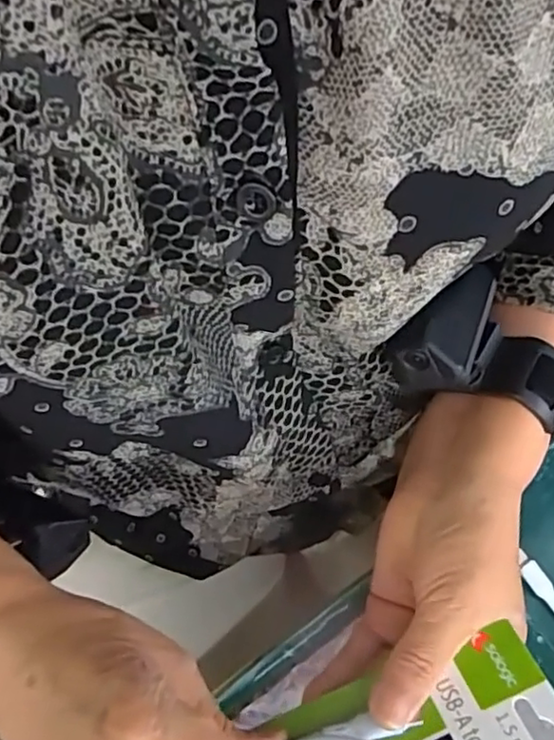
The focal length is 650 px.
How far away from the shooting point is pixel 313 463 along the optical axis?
1.086 feet

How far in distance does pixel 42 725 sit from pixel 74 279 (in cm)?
15.1

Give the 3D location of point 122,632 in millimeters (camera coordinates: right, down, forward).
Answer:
(-58, 98, 234)

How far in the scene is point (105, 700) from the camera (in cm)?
20.3

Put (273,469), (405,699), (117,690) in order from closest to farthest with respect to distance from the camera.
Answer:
1. (117,690)
2. (405,699)
3. (273,469)

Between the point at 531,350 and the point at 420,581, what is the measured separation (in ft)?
0.399

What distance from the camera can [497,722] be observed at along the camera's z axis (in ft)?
0.761

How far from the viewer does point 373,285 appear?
8.98 inches

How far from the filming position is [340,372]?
30.8cm

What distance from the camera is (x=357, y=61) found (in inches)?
7.18

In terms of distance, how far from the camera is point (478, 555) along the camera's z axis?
0.255 m

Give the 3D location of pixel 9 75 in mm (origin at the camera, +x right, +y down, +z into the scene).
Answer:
(-60, -65, 165)

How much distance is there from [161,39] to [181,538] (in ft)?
0.964

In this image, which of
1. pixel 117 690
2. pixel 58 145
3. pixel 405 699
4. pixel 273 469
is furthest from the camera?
pixel 273 469

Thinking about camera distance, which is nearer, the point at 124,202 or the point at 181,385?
the point at 124,202

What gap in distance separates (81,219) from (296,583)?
411 millimetres

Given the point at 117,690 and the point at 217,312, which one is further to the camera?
the point at 217,312

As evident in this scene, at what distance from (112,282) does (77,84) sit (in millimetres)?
52

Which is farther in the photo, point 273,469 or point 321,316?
point 273,469

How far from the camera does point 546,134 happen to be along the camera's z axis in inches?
8.16

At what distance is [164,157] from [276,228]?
0.037 metres

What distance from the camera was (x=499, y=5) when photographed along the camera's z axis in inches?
7.08

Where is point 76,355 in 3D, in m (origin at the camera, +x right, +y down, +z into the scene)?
(-0.063, -0.003, 0.216)
